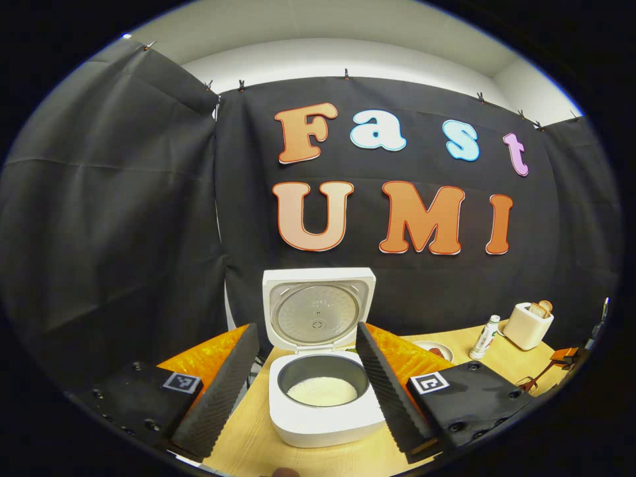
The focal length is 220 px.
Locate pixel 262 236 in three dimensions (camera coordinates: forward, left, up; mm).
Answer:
(907, 243, 11)

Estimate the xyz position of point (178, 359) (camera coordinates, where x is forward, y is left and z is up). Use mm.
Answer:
(80, 77, -78)

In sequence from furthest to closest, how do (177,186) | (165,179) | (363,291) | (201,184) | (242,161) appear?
(242,161) > (201,184) > (177,186) > (165,179) > (363,291)

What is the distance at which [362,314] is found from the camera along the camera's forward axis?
1.467 ft

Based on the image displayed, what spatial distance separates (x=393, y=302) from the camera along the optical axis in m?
0.815

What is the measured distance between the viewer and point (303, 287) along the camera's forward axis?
1.325 ft

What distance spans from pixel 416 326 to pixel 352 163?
84.7 cm

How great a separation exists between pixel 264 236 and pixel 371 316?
614 mm

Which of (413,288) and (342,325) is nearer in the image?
(342,325)

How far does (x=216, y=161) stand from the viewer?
0.847 metres

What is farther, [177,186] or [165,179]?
[177,186]

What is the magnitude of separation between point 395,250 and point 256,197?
2.080 ft

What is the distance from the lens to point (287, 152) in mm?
816

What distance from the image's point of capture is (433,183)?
736 millimetres

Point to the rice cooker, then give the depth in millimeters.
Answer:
[322, 370], 471 millimeters

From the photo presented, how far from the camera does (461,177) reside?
708 millimetres

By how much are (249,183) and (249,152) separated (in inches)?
6.76

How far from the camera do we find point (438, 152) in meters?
0.716
